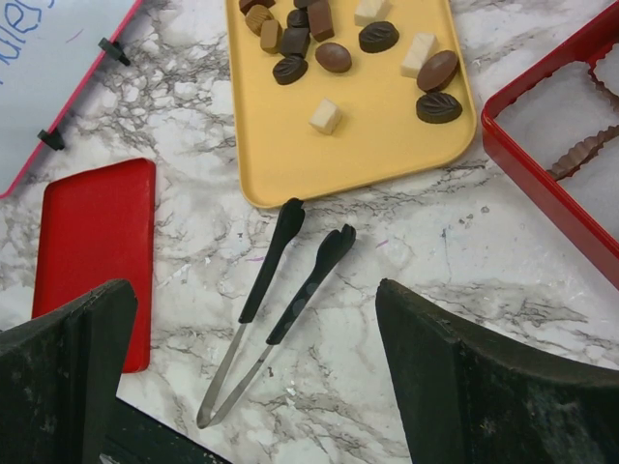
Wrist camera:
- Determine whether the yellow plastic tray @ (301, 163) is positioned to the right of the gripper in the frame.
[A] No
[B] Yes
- [B]
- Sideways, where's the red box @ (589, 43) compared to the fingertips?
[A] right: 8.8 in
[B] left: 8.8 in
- [A]
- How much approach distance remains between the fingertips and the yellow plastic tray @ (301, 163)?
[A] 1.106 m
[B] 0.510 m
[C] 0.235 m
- [C]
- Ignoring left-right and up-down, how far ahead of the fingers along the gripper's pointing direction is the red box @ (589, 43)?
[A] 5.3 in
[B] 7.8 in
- [B]
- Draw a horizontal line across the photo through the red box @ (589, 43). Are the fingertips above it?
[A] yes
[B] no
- [B]
